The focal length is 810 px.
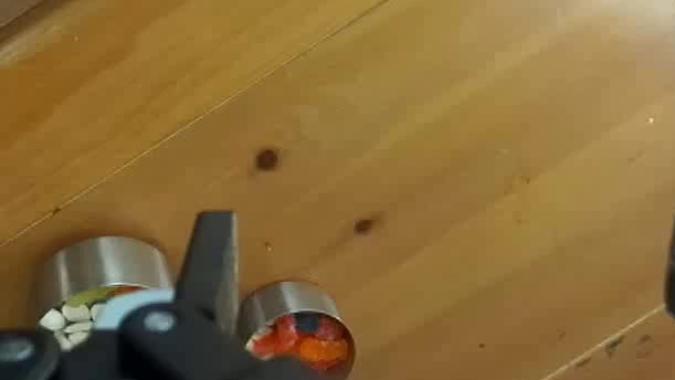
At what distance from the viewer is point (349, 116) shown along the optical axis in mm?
445

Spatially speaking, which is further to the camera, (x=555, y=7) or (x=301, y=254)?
(x=301, y=254)

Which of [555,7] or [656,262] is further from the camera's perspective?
[656,262]

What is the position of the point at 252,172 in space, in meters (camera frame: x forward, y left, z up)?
(0.446, 0.047, 0.010)

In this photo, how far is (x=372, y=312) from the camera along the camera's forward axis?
1.692 feet

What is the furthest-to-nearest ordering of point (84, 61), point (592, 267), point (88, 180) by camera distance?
point (592, 267)
point (88, 180)
point (84, 61)

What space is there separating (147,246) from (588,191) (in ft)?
0.897

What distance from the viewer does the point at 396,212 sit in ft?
1.591

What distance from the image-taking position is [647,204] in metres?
0.535

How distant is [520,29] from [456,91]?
0.160 ft

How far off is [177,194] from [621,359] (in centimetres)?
34.2

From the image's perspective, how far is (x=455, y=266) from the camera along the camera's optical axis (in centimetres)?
51.8

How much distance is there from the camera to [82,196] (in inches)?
16.69

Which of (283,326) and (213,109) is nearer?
(213,109)

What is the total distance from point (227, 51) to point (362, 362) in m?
0.233

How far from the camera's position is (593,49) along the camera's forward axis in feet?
1.538

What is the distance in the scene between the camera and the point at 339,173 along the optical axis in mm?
462

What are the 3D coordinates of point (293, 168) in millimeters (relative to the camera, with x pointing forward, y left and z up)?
(452, 25, 12)

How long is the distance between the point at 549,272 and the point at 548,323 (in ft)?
0.139

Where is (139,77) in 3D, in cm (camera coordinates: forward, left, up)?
(40.2, 10.0, 5.7)

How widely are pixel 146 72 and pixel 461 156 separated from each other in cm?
18.9

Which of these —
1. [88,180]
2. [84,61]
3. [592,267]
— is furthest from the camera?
[592,267]

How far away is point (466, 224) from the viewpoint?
50.3cm
